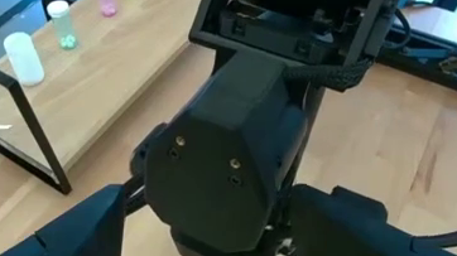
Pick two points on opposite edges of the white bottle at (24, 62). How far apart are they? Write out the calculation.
True size: about 6.5 cm
Edge pixels: (13, 33), (33, 83)
Apparent size = sqrt((33 - 13)^2 + (83 - 33)^2) = 54 px
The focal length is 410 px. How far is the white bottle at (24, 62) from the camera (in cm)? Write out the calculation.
Distance from the camera = focal length * true size / apparent size = 410 * 6.5 / 54 = 49.4 cm
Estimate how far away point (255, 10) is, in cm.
20.8
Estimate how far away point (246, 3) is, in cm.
20.6
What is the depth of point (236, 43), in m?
0.19
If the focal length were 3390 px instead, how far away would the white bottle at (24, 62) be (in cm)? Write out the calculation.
Distance from the camera = focal length * true size / apparent size = 3390 * 6.5 / 54 = 408.1 cm
